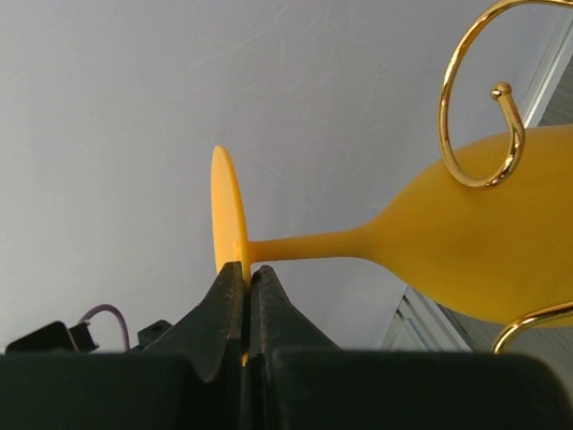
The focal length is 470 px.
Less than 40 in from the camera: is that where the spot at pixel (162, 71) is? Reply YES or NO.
YES
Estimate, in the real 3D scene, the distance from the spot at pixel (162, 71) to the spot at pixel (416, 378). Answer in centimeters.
52.7 cm
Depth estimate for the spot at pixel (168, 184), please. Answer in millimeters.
579 mm
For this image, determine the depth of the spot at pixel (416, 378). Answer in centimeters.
3.3 cm
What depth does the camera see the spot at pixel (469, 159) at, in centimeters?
17.5 cm
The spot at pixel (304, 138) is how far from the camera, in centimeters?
59.3 cm
